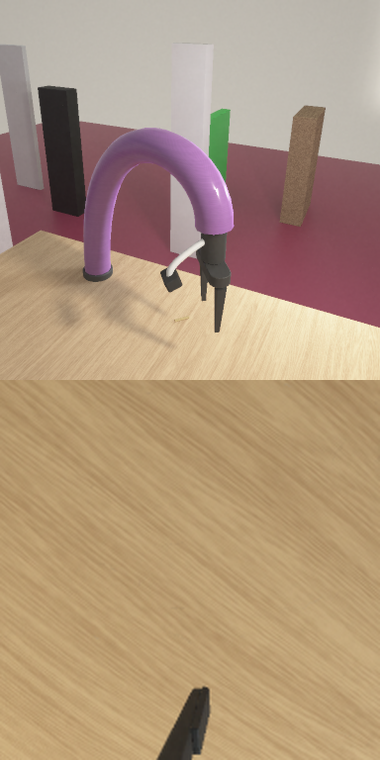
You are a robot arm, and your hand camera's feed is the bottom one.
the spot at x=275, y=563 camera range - 23.7 cm.
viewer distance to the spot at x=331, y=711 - 26.2 cm.
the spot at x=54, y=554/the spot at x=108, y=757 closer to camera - The spot at x=54, y=554.
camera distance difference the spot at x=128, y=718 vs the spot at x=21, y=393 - 6.3 cm.
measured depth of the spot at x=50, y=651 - 28.9 cm.
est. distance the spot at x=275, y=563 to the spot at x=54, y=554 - 13.5 cm.
